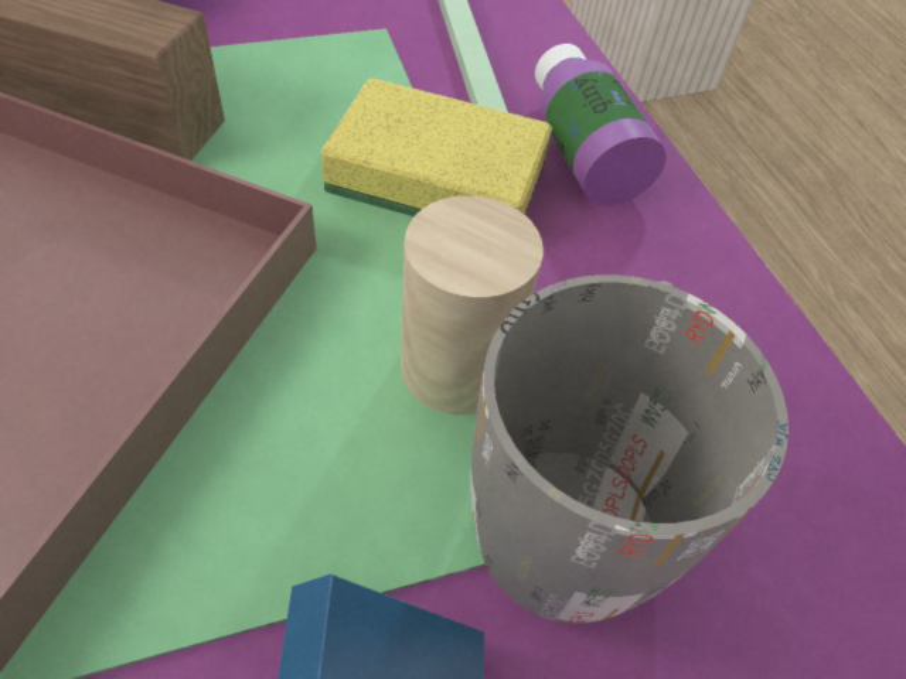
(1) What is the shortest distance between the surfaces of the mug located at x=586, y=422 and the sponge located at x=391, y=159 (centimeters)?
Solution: About 9.9 cm.
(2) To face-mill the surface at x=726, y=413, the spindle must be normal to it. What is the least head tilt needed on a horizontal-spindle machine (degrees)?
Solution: About 1 degree.
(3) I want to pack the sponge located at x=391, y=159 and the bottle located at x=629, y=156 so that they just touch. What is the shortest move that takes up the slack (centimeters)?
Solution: About 0.5 cm.
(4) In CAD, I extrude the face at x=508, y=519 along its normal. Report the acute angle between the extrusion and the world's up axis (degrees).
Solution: About 88 degrees.
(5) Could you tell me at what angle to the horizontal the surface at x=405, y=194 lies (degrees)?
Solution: About 89 degrees.
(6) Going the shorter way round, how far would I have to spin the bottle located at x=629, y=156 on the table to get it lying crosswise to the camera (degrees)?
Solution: About 73 degrees.
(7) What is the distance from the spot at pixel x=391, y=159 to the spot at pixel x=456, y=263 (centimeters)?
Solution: About 12.8 cm.
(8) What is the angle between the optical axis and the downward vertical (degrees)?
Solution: About 37 degrees.
